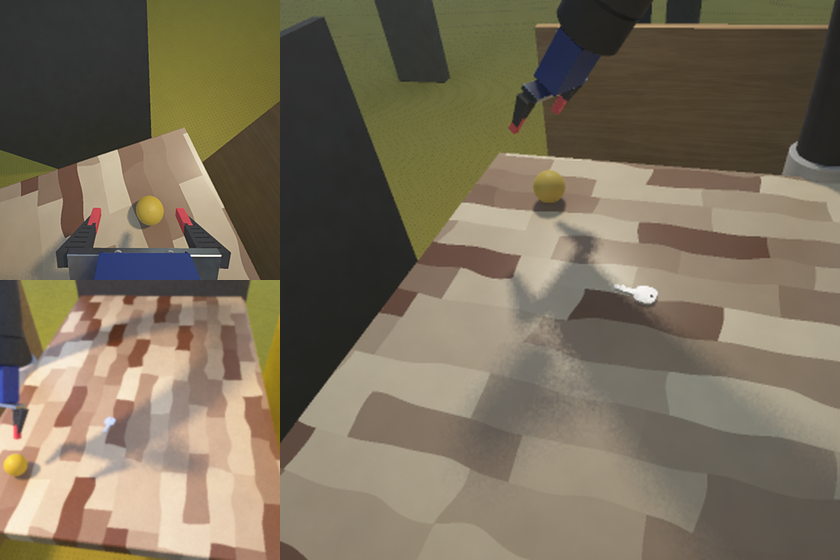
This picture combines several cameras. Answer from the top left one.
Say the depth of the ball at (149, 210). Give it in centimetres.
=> 22.7 cm
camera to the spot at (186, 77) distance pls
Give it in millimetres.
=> 1200 mm
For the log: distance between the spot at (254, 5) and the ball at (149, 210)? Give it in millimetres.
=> 1961 mm
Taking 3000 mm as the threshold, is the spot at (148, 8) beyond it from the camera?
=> No
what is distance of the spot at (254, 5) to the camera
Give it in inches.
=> 55.5 in
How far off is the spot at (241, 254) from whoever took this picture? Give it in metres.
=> 0.238 m
